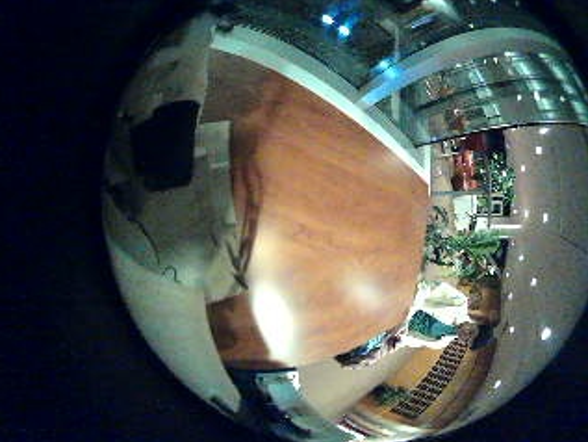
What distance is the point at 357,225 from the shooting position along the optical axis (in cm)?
28.0

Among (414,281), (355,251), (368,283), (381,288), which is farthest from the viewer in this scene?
(414,281)

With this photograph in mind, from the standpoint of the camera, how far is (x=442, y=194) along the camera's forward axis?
1.08m

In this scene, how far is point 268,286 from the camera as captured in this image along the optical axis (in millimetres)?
239

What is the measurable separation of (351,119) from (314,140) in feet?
0.40

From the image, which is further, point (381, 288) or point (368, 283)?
point (381, 288)

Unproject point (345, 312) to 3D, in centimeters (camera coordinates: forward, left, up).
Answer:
(29.7, -10.3, -22.7)

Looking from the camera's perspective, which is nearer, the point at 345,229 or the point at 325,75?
the point at 345,229

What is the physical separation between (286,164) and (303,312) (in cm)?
27.6

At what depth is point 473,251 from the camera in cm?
27.3

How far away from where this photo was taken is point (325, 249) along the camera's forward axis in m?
0.26

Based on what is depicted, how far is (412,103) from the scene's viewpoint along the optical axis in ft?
1.27

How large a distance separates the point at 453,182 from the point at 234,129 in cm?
492.1

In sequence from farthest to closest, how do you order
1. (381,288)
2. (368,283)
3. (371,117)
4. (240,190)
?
1. (371,117)
2. (381,288)
3. (368,283)
4. (240,190)

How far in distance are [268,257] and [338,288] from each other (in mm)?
164

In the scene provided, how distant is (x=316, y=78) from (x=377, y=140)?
19.38 inches

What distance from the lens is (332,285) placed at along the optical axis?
0.907 feet

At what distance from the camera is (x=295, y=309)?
10.15 inches

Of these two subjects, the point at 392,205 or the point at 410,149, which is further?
the point at 410,149

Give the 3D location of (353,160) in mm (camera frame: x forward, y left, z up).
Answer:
(261, -121, 130)

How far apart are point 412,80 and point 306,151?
0.59 meters

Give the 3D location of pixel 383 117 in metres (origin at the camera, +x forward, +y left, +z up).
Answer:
(0.574, -0.492, 0.631)

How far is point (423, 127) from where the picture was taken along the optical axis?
1.624 feet
